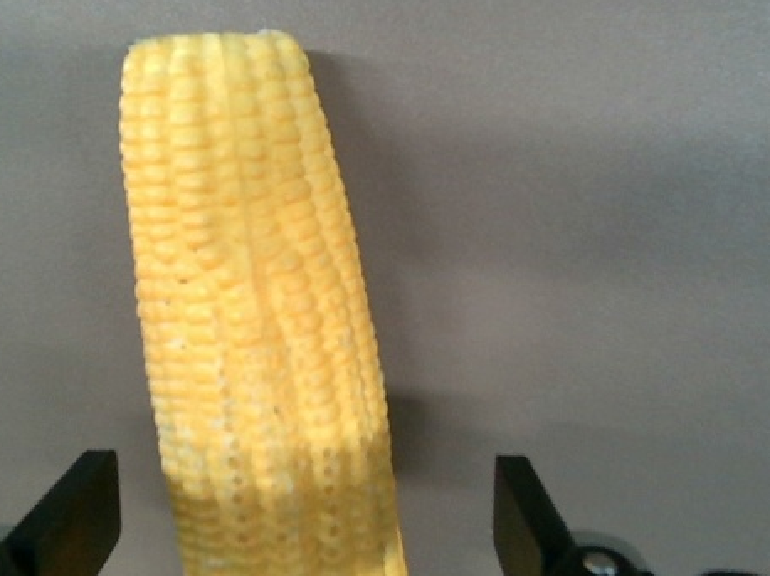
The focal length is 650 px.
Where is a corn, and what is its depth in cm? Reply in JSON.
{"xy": [254, 318], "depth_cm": 11.6}
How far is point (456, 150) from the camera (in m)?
0.152
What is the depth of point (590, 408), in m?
0.166
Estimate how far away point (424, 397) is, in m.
0.167
